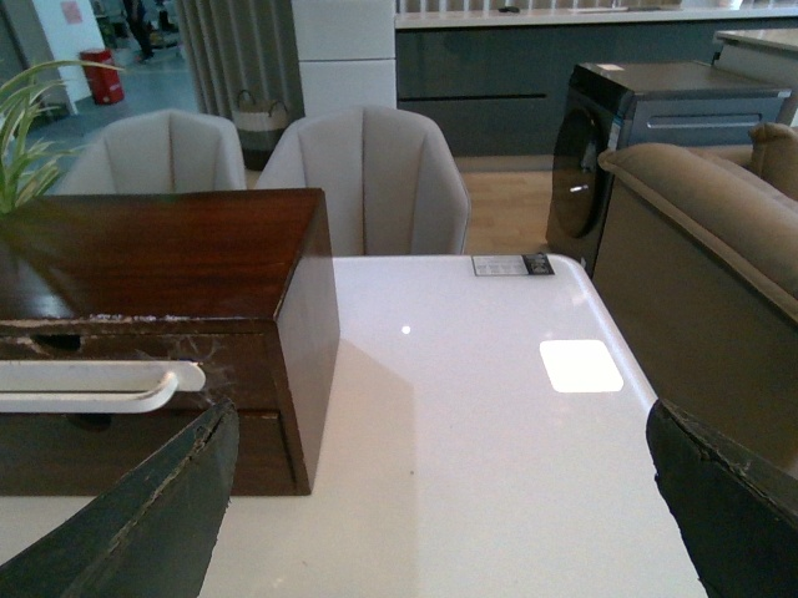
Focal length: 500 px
fingertips—the handle seen at (34,386) distance? Use a full sentence.
=> The distance from the fingertips to the handle seen at (34,386) is 401 millimeters.
